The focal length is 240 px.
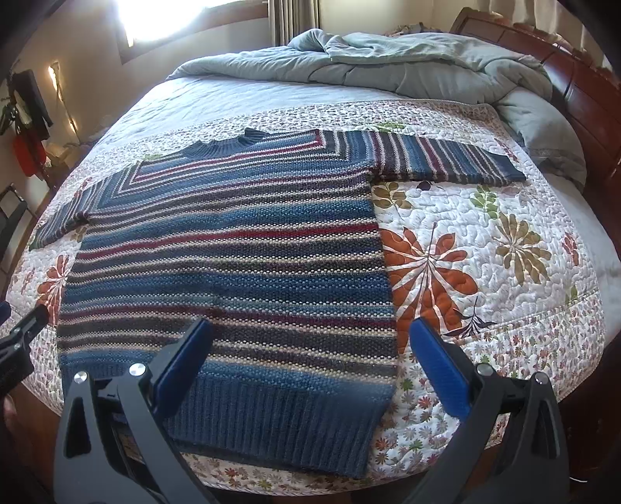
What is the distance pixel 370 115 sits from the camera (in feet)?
1.58

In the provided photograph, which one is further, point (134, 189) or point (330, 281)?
point (134, 189)

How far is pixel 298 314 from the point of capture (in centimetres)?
23.0

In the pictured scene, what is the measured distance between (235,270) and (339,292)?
0.385 feet

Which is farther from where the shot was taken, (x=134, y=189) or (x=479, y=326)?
(x=134, y=189)

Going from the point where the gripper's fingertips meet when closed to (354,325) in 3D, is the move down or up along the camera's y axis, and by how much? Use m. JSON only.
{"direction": "down", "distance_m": 0.030}

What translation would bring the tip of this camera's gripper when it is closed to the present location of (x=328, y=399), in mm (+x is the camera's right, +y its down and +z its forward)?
(15, 91, 54)

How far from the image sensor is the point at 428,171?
0.33m

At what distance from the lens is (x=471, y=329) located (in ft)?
0.67

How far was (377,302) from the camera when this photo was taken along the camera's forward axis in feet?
0.74

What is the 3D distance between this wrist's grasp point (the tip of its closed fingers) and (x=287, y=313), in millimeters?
106

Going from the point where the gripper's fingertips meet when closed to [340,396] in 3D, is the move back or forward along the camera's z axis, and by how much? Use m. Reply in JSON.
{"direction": "forward", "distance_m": 0.055}

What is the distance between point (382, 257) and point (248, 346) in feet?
0.55

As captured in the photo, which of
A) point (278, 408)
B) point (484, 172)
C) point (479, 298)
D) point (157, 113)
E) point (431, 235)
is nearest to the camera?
point (278, 408)

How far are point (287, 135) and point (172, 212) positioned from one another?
26.5 centimetres

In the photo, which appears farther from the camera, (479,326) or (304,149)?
(304,149)

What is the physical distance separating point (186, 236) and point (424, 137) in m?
0.49

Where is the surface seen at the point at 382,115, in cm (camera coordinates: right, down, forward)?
(17.2, -33.6, 47.9)

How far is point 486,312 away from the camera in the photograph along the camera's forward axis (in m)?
0.21

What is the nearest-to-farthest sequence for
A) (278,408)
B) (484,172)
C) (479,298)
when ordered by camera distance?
(278,408) < (479,298) < (484,172)

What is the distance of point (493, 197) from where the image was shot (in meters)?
0.31

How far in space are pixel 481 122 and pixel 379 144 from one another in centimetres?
42.1

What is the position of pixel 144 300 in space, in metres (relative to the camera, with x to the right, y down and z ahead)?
(-0.205, 0.055, 0.236)

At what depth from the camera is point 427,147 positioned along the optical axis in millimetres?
383

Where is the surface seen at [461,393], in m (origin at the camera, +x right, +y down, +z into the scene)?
(0.055, 0.051, 0.064)

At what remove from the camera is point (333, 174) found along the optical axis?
0.33 meters

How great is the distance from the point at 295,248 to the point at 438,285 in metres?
0.17
